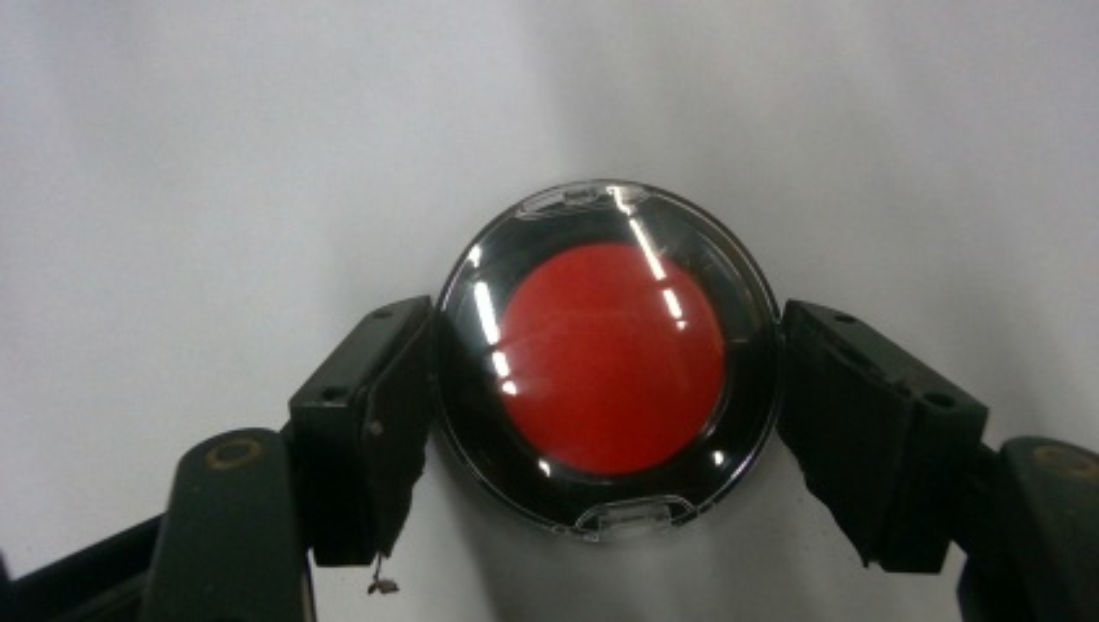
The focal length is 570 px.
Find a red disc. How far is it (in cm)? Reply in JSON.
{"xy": [607, 356], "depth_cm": 8.6}
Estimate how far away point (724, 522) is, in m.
0.104
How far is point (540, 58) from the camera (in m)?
0.111
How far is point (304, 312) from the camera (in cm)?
10.7
